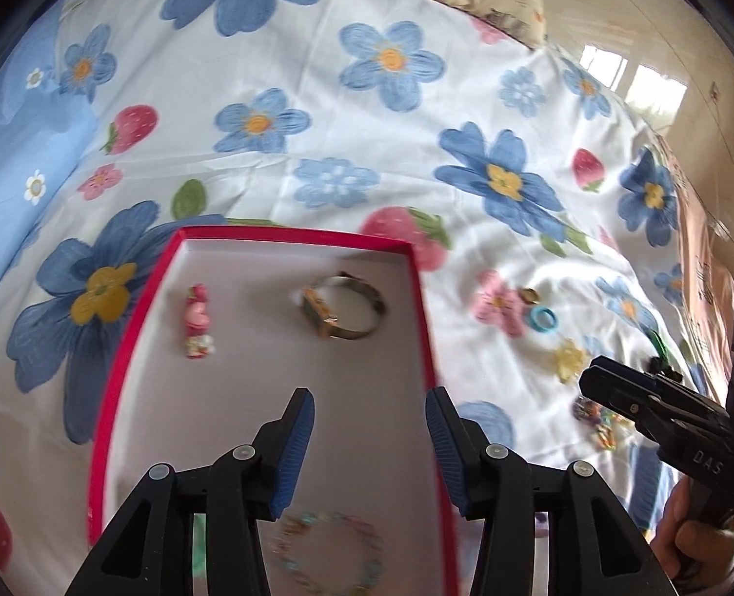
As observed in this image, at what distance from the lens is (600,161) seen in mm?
504

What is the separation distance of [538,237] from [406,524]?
0.439 meters

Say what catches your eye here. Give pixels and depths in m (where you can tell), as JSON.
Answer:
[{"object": "pink hair clip", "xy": [198, 321], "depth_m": 0.194}, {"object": "floor", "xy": [658, 83]}, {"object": "gold watch", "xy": [342, 312]}, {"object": "red-rimmed box", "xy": [287, 236], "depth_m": 0.250}, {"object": "beaded bracelet", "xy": [326, 560]}]

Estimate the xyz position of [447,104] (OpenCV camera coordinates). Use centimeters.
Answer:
(13.8, -33.9, 43.1)

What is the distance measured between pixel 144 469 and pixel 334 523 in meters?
0.126

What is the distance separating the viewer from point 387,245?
26.3cm

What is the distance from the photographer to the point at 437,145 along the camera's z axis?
469 millimetres

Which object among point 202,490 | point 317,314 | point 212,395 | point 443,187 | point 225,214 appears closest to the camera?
point 202,490

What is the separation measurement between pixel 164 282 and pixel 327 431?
17.6 cm

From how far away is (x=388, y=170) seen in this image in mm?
415

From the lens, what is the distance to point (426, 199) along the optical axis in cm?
39.2

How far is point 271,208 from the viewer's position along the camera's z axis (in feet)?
1.105

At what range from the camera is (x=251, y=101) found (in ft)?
1.204

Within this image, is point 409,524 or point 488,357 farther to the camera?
point 488,357

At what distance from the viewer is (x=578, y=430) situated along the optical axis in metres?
0.211

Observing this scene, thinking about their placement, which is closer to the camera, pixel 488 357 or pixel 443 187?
pixel 488 357

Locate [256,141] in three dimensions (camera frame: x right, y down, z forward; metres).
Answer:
(-0.161, -0.232, 0.376)

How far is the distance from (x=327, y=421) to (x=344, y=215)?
0.248 m
